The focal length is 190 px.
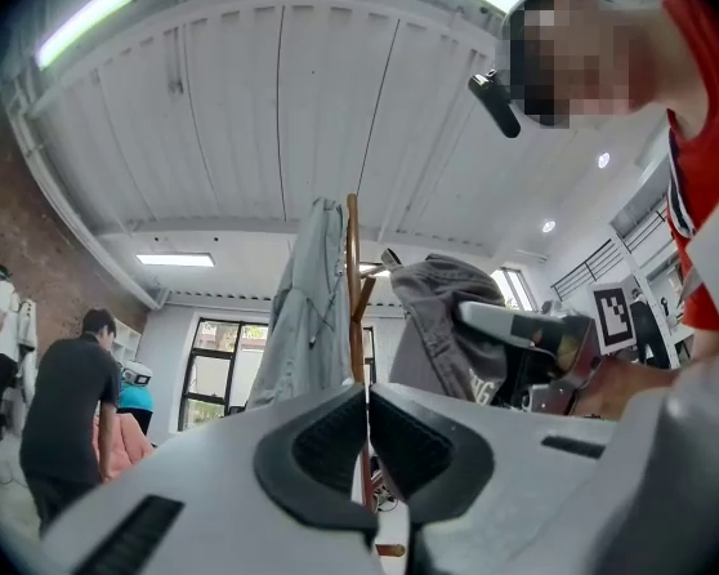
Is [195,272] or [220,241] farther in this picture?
[195,272]

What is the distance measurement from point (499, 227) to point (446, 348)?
268.2 centimetres

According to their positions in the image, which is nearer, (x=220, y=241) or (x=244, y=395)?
(x=220, y=241)

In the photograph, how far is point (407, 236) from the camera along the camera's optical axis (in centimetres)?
220.3

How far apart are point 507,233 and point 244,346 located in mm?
4552

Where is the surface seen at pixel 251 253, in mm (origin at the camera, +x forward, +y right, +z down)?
(2408, -1434, -458)

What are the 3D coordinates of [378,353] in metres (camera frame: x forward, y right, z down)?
(3.544, 0.348, 1.260)

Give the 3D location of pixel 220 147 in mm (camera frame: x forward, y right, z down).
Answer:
(1245, -1174, -1178)

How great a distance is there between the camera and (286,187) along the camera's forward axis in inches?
65.40

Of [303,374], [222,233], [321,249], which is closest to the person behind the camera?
[303,374]

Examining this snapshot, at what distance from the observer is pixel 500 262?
2384 millimetres

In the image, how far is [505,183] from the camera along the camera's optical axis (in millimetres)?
1554

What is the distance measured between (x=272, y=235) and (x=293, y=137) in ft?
3.199

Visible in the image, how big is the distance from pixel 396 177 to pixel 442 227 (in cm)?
87.3

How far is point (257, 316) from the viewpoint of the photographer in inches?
135.31

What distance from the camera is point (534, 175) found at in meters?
1.412

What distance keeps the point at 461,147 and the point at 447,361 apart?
1.898 m

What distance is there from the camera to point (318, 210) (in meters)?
0.449

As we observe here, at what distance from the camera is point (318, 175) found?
158.5 centimetres

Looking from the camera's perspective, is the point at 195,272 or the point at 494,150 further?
the point at 195,272

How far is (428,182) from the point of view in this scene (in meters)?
1.640

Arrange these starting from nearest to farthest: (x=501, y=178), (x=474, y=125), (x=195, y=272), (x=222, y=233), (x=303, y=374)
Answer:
1. (x=303, y=374)
2. (x=474, y=125)
3. (x=501, y=178)
4. (x=222, y=233)
5. (x=195, y=272)

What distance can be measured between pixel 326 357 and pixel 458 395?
7.66 inches
